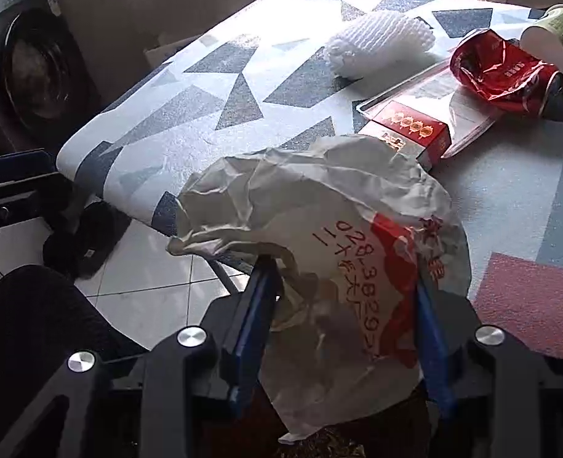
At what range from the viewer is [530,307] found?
0.185m

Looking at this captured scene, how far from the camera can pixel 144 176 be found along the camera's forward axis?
37.3cm

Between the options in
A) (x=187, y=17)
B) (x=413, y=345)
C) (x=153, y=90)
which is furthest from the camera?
(x=187, y=17)

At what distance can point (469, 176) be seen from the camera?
262mm

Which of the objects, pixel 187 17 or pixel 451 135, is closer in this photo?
pixel 451 135

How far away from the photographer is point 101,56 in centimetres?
130.1

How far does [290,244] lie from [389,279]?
3.0 centimetres

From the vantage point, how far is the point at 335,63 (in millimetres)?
379

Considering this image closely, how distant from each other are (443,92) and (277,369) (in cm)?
30.8

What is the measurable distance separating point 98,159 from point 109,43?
45.09 inches

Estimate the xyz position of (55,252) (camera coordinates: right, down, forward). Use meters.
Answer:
(-0.699, 0.097, 1.017)

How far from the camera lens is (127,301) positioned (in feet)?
3.064

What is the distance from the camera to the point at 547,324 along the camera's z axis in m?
0.174

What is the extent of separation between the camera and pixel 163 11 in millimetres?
1198

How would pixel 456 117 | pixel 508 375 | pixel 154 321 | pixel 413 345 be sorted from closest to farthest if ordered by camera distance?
pixel 508 375
pixel 413 345
pixel 456 117
pixel 154 321

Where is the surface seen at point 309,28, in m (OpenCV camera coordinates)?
(0.038, -0.314, 0.536)

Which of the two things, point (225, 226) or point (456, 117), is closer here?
point (225, 226)

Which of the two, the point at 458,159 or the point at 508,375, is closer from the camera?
the point at 508,375

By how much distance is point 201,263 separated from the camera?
0.952 meters

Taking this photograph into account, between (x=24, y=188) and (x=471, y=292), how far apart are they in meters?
0.248

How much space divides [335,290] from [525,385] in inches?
2.32

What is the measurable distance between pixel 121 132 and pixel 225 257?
1.337 ft

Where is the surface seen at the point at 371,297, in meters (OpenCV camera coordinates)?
(0.025, 0.020, 0.105)
